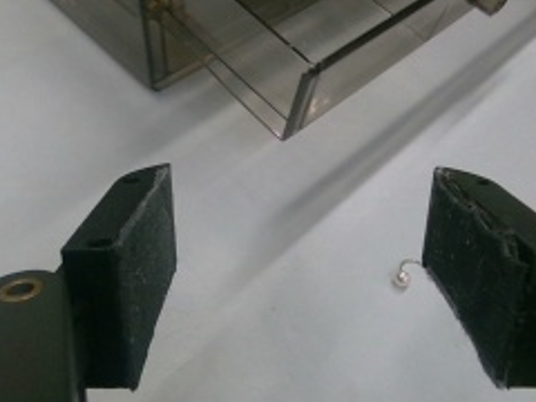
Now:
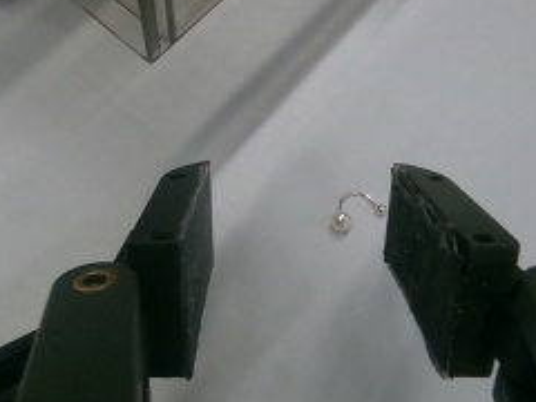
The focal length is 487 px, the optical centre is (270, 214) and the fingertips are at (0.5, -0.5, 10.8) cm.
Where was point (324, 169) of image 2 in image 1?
[388, 240]
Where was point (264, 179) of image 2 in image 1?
[341, 241]
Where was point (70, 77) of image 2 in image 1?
[202, 150]
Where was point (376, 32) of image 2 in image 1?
[429, 147]
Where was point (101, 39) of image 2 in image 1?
[234, 122]
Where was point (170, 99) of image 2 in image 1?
[274, 175]
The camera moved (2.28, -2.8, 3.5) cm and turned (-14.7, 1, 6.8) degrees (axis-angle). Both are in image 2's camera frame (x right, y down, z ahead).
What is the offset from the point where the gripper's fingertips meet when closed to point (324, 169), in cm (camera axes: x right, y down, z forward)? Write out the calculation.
Same point in image 1: (388, 240)
Lens distortion: small
With the camera's turn undone = (388, 240) rotated by (14.7, -1, -6.8) degrees = (376, 100)
Disparity in y = 100 - 169 = -69 px
Pixels from centre = 100 - 214 = -114 px
Depth = (focal length · move down - pixels from centre · move ahead) / disparity = (487 · (-2.8) - (-114) · 3.5) / (-69) = (-1363.6 - (-399)) / (-69) = -964.6 / (-69) = 14.0 cm
Right of the camera = (x - centre x) · depth / focal length = (324 - 270) · 14.0 / 487 = 1.6 cm
Down from the camera = (y - centre y) · depth / focal length = (169 - 214) · 14.0 / 487 = -1.3 cm
From the fingertips = (right, down, depth) - fingertips = (1.6, -1.3, 14.0) - (0.5, -0.5, 10.8) = (1.1, -0.8, 3.2) cm
Would the fingertips close on that exact spot? no
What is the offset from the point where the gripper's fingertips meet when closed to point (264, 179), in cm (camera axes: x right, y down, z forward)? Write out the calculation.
Same point in image 1: (341, 241)
Lens distortion: small
With the camera's turn undone = (341, 241) rotated by (14.7, -1, -6.8) degrees = (329, 107)
Disparity in y = 107 - 179 = -72 px
Pixels from centre = 107 - 214 = -107 px
Depth = (focal length · move down - pixels from centre · move ahead) / disparity = (487 · (-2.8) - (-107) · 3.5) / (-72) = (-1363.6 - (-374.5)) / (-72) = -989.1 / (-72) = 13.7 cm
Right of the camera = (x - centre x) · depth / focal length = (264 - 270) · 13.7 / 487 = -0.2 cm
Down from the camera = (y - centre y) · depth / focal length = (179 - 214) · 13.7 / 487 = -1.0 cm
From the fingertips = (right, down, depth) - fingertips = (-0.2, -1.0, 13.7) - (0.5, -0.5, 10.8) = (-0.7, -0.5, 2.9) cm
Would the fingertips close on that exact spot? no
